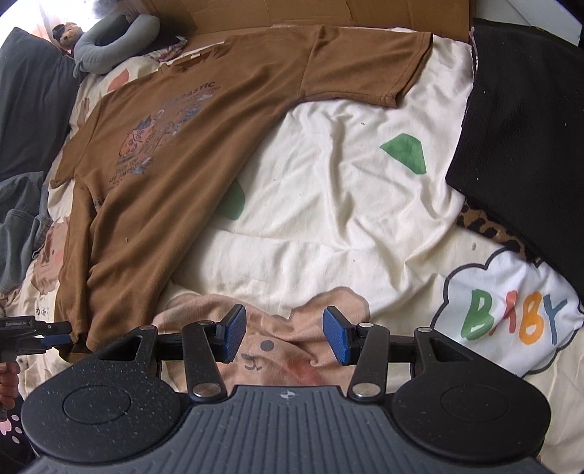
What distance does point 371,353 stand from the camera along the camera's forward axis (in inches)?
3.00

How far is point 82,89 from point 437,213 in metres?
0.988

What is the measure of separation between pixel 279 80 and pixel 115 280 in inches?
14.06

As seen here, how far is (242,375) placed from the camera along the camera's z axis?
226mm

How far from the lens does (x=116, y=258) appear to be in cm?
29.4

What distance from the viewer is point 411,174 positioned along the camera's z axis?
0.808ft

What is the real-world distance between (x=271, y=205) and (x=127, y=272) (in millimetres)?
191

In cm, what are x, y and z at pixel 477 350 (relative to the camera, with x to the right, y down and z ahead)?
(15.3, 8.2, 17.2)

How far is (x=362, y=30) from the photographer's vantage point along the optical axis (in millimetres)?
341

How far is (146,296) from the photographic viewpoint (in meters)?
0.256

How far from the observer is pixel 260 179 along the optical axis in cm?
30.6

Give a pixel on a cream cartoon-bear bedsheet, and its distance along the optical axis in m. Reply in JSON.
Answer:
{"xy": [328, 204], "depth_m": 0.262}

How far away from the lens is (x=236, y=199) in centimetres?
30.5

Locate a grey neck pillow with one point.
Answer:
[109, 47]

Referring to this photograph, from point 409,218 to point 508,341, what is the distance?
147 millimetres

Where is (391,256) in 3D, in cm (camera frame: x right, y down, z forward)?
(8.7, 0.6, 22.1)

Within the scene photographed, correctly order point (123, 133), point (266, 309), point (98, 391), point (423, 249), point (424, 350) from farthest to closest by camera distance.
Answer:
point (123, 133) > point (266, 309) > point (423, 249) > point (424, 350) > point (98, 391)

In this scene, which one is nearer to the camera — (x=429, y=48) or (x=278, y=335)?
(x=278, y=335)

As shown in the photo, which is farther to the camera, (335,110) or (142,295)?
(335,110)
